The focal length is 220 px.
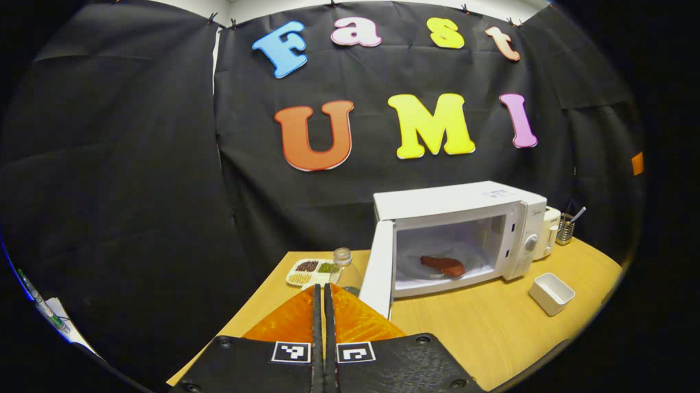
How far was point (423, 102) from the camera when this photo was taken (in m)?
0.78

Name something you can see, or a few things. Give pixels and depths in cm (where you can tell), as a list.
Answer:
- white microwave (459, 213): 37.3 cm
- compartment tray (310, 272): 59.4 cm
- glass bottle (343, 266)
- wooden table (480, 333)

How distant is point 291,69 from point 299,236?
0.79 m

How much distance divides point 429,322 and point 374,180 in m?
0.59

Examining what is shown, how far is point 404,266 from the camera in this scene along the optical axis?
52.9 centimetres

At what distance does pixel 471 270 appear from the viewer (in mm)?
450

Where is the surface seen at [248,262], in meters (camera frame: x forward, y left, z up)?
(0.833, 0.433, -0.329)

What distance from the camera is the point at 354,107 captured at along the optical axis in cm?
78.0

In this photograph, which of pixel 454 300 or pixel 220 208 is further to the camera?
pixel 220 208

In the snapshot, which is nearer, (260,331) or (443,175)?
(260,331)

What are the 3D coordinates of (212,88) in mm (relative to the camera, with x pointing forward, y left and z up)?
(674, 564, 516)

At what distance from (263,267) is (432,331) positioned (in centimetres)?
75.9

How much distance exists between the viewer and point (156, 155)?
1.591 feet

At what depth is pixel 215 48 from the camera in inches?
25.79

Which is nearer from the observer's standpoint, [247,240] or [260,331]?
[260,331]

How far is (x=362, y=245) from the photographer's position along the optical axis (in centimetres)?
83.6

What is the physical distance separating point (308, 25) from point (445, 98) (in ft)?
2.38

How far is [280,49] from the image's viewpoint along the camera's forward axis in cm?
71.5
